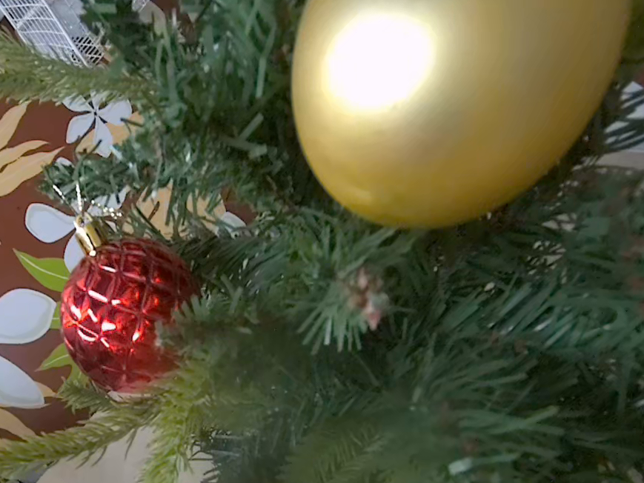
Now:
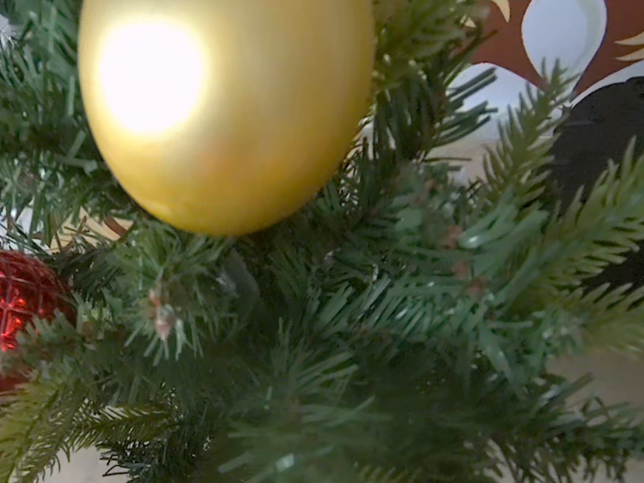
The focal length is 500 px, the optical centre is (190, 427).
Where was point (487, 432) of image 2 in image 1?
[630, 457]
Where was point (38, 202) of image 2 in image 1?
[177, 185]
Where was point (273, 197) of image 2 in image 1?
[488, 194]
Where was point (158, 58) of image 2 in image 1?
[401, 45]
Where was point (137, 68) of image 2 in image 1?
[374, 53]
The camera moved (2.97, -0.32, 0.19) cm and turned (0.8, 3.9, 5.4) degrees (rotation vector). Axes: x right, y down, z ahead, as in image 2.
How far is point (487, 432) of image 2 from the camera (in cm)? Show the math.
Match in image 1: (630, 457)
Lens distortion: small
Corrected for the turn = (630, 457) rotated by (-0.8, -3.9, -5.4) degrees = (574, 424)
Parallax in x = 574 − 487 = 87 px
Pixels from centre = 574 − 190 = 384 px
Depth = (focal length × move right − pixels from centre × move ahead) / parallax = (500 × 2.97 − 384 × 0.19) / 87 = (1485 − 72.96) / 87 = 1412.04 / 87 = 16.2 cm
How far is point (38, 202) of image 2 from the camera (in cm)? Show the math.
Match in image 1: (177, 185)
Lens distortion: small, but non-square pixels can throw off triangulation
Depth by eye ≈ 17.0 cm
